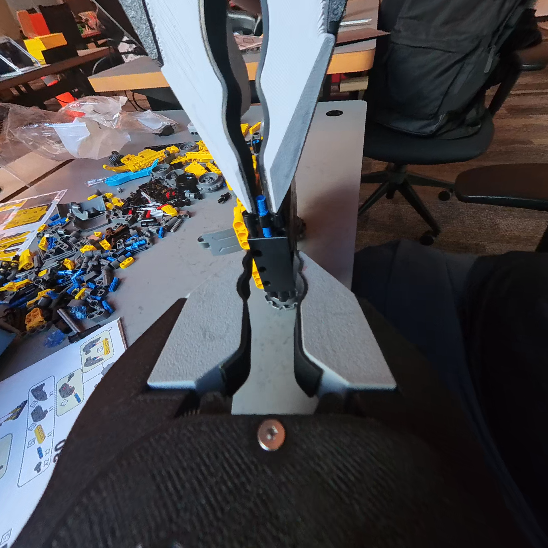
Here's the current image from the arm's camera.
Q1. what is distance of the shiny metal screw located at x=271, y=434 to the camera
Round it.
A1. 5 cm

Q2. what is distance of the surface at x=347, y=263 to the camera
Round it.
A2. 23 cm

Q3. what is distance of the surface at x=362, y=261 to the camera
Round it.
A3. 37 cm

